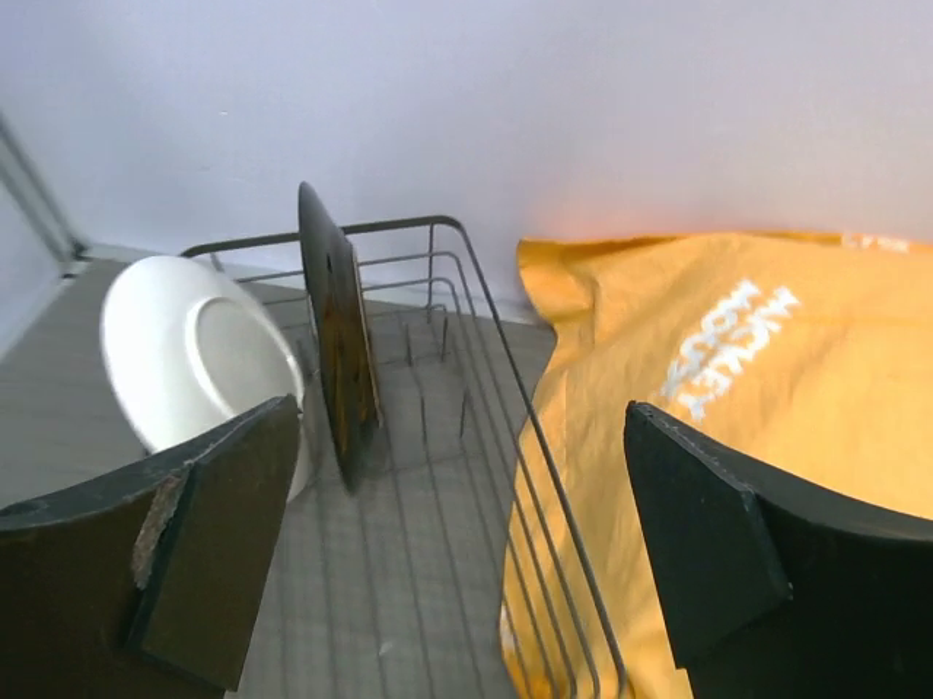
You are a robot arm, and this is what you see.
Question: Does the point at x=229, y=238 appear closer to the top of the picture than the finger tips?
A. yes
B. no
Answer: A

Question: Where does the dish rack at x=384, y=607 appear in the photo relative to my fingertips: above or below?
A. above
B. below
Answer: B

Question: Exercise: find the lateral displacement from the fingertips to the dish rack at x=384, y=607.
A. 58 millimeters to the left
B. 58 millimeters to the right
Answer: A

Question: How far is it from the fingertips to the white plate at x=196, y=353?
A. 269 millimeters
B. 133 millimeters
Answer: A

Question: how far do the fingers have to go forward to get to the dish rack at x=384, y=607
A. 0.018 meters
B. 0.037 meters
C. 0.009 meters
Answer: B

